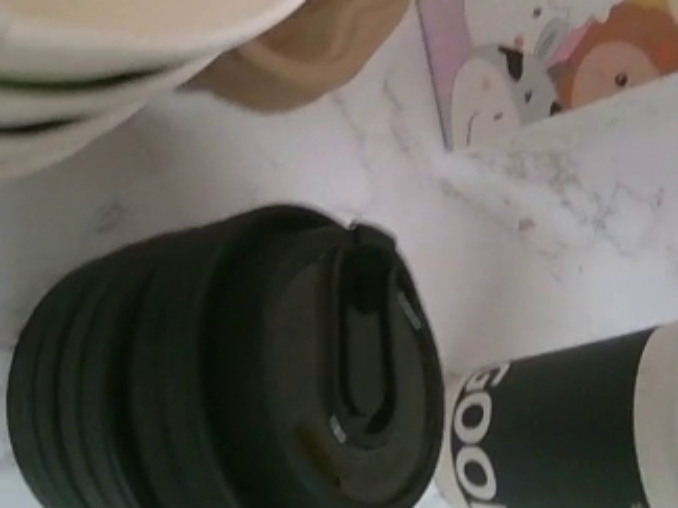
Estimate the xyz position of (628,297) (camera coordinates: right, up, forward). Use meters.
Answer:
(0.160, -0.024, 0.464)

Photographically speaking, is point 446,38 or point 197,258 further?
point 446,38

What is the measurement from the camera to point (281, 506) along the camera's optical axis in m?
0.18

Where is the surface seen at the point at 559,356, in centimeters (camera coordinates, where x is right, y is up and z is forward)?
(8.0, -3.7, 30.8)

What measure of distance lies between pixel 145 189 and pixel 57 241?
0.04 metres

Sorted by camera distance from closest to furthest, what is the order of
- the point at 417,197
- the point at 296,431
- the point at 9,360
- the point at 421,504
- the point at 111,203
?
the point at 296,431 < the point at 9,360 < the point at 111,203 < the point at 421,504 < the point at 417,197

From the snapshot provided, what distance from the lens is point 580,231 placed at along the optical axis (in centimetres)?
44.3

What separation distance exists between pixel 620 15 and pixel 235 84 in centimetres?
16.7

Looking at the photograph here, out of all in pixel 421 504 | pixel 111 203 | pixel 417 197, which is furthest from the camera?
pixel 417 197

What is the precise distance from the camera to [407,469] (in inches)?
7.87

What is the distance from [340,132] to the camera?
0.33 metres

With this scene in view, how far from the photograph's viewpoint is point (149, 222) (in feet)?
0.86

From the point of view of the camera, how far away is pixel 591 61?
0.32 metres

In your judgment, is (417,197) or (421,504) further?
(417,197)

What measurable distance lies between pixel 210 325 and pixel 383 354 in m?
0.05

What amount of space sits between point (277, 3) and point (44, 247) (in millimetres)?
167

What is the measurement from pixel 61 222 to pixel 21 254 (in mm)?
16

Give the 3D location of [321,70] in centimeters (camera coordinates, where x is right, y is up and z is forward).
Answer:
(-0.5, 5.3, 23.5)

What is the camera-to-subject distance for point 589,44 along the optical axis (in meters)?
0.32

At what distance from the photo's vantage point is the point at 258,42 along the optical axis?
8.68 inches

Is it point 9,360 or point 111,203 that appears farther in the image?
point 111,203

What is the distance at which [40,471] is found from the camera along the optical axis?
21.0 cm

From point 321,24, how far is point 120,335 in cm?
11.9
